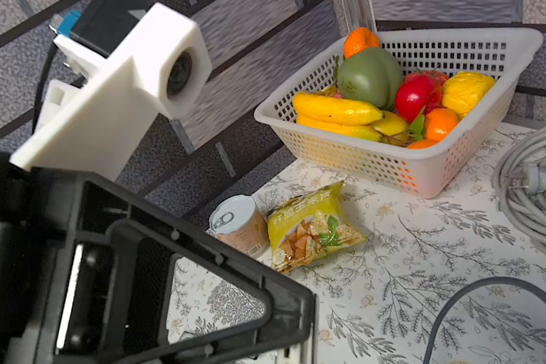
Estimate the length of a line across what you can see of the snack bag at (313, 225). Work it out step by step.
Real size ≈ 10.5 cm
Edge pixels: (270, 242), (343, 214)
Size in the image = √((343 - 270)² + (242 - 214)²) = 78 px
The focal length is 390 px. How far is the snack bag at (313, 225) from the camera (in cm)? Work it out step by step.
Distance from the camera = focal length · real size / size in the image = 390 · 10.5 / 78 = 52.5 cm
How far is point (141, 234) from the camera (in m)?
0.13
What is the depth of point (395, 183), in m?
0.53
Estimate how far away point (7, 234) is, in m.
0.10
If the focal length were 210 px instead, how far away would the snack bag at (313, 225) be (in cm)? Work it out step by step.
Distance from the camera = focal length · real size / size in the image = 210 · 10.5 / 78 = 28.3 cm
